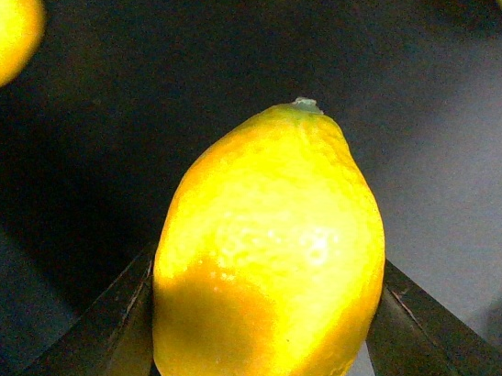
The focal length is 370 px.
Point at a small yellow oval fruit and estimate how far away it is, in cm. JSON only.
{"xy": [269, 261], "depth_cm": 6.8}
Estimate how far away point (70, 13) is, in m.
0.24
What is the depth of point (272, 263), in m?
0.07
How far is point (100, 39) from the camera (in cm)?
23.4
